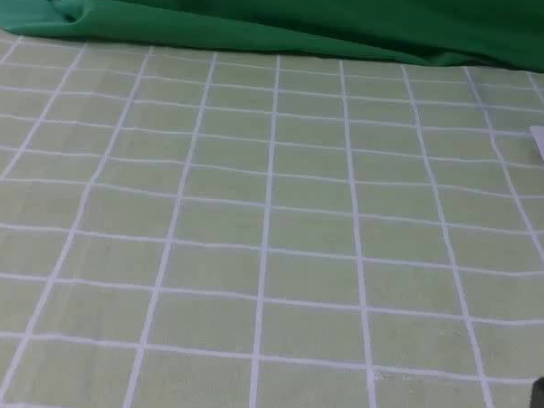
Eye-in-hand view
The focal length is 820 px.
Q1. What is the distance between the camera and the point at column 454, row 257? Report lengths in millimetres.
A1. Roughly 434 mm from the viewpoint.

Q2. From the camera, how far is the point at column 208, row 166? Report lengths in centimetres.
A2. About 50.4 cm from the camera.

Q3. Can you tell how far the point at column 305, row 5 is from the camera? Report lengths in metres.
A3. It's 0.649 m away.

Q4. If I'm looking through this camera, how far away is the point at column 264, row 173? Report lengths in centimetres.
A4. 49.9 cm from the camera.

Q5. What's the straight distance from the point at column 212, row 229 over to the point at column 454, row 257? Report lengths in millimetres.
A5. 131 mm or so.

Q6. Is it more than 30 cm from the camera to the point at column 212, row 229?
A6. yes

